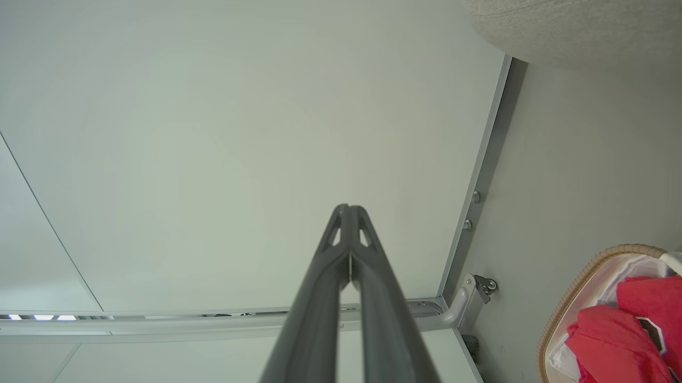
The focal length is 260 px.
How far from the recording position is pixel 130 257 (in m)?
0.723

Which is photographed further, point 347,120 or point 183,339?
point 183,339

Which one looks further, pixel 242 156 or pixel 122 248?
pixel 122 248

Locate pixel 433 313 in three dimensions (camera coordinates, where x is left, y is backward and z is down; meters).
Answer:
(-0.315, -0.878, 0.416)

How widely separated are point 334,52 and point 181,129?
14.82 inches

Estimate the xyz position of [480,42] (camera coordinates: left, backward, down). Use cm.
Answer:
(-30.3, -55.5, -32.1)

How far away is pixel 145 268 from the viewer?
0.747 metres

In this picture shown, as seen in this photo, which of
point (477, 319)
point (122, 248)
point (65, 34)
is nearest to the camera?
point (65, 34)

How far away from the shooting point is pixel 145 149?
58.8 cm

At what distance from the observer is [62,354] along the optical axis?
68.9cm

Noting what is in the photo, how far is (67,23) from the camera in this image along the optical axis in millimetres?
461

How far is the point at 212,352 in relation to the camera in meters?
0.736

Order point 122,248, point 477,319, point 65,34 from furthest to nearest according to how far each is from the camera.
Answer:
point 477,319
point 122,248
point 65,34

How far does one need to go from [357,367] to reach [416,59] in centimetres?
77.8

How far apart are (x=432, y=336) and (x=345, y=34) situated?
840 millimetres

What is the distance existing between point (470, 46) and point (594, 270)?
48.0cm

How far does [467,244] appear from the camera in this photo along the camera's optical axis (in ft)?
2.852

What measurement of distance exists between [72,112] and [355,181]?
65.2cm

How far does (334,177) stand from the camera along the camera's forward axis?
0.679 metres

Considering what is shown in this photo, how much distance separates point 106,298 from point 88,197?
38.1 cm

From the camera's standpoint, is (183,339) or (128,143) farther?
(183,339)

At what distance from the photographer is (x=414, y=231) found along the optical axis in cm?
78.5

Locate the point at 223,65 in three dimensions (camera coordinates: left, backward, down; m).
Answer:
(0.242, -0.531, -0.259)
